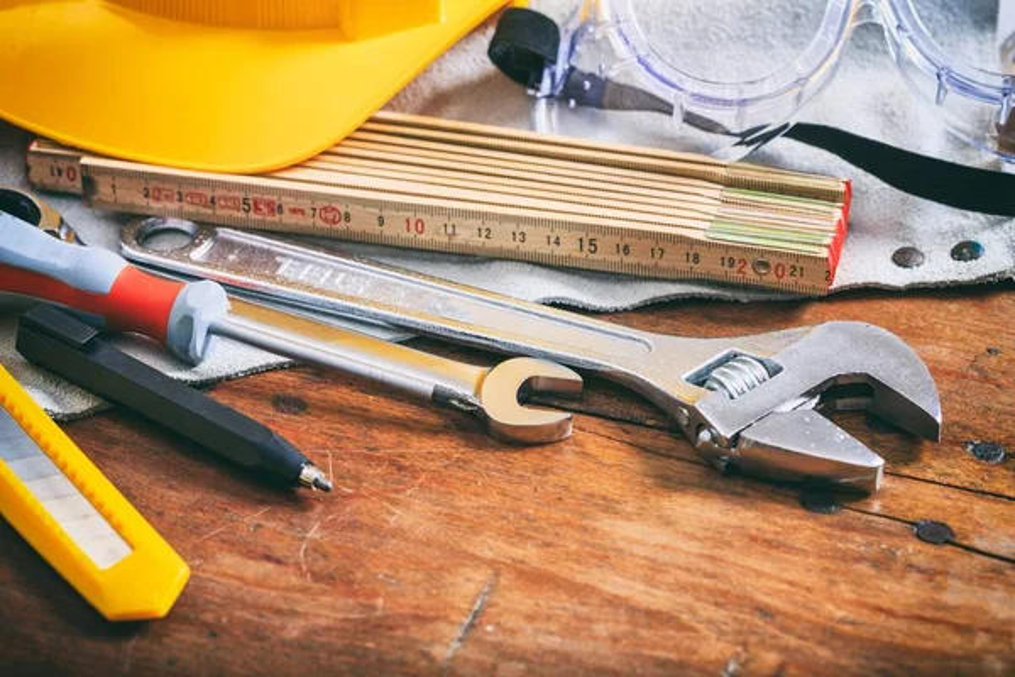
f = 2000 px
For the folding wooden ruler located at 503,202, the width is 3.5 cm.
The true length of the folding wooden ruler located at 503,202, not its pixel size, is 23.6 cm.
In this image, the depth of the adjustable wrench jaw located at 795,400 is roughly 51.2 cm.
